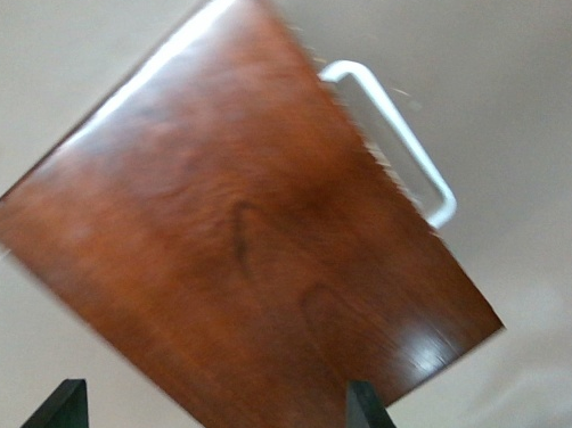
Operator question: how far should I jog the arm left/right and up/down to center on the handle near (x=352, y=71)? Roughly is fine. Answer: Right: 5in, then up: 8in.
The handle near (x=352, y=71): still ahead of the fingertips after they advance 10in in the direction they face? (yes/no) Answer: Yes.
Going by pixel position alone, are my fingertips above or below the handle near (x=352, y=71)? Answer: Below.
